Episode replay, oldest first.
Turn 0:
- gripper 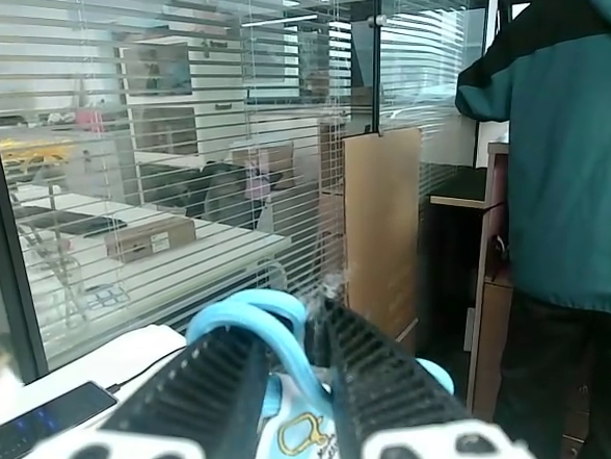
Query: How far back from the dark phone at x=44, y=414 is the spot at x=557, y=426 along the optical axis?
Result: Approx. 408 mm.
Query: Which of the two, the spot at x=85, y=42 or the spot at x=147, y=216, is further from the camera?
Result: The spot at x=147, y=216.
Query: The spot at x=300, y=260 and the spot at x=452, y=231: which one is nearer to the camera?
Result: The spot at x=300, y=260.
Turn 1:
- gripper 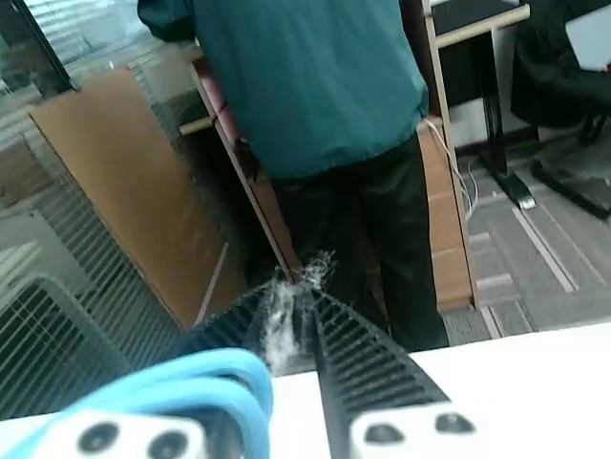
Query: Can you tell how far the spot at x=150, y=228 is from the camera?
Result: Approx. 1296 mm.
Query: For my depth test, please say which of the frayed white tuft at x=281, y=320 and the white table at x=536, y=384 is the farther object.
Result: The white table.
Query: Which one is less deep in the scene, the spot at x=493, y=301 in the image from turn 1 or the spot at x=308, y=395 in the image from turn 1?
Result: The spot at x=308, y=395 in the image from turn 1.
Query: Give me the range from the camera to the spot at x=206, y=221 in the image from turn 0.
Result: Approx. 937 mm.
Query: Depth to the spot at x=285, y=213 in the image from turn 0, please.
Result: Approx. 1118 mm.
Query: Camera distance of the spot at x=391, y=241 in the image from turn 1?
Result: Approx. 1023 mm.
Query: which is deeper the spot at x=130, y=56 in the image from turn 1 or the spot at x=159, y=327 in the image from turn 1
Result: The spot at x=130, y=56 in the image from turn 1.
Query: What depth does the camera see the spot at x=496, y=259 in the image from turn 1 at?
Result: Approx. 1620 mm.
